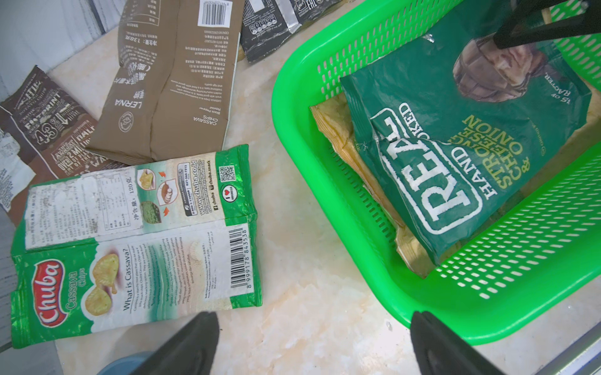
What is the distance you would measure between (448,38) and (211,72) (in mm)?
281

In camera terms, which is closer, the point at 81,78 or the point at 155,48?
the point at 155,48

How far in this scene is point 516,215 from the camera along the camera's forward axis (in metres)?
0.213

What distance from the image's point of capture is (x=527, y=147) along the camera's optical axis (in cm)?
19.1

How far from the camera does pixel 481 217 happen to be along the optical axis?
0.185m

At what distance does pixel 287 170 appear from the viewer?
269 millimetres

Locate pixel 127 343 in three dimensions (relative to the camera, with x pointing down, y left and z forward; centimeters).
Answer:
(16.3, 21.2, 24.8)

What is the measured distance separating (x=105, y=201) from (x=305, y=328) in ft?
0.892

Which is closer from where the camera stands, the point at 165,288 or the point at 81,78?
the point at 165,288

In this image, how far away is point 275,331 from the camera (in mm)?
237

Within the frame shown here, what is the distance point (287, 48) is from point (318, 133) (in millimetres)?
150

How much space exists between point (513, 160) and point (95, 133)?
46.6 cm

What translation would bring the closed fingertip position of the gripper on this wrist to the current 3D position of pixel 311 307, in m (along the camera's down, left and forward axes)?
(0.068, -0.006, 0.142)

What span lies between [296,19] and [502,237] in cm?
33.1

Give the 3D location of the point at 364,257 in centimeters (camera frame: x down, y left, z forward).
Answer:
(4.1, -4.2, 15.3)

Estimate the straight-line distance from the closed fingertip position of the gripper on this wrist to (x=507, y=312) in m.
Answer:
0.146

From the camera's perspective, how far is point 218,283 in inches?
9.59

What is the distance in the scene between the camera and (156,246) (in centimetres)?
24.8

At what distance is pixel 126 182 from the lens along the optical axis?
9.89 inches

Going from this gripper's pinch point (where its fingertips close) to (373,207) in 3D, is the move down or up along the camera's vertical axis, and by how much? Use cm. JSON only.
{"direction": "up", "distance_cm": 3.9}

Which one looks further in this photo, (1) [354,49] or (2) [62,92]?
(2) [62,92]

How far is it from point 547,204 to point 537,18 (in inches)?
6.25

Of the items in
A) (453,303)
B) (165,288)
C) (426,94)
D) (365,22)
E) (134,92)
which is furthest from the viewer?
(134,92)

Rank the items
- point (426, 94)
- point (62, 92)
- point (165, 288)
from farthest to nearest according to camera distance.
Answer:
point (62, 92) > point (165, 288) > point (426, 94)

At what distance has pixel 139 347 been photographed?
0.807ft

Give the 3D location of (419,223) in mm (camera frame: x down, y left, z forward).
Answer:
(23, -102, 191)

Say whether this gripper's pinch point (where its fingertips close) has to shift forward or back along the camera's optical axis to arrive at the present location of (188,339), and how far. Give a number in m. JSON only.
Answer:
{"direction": "back", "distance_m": 0.023}
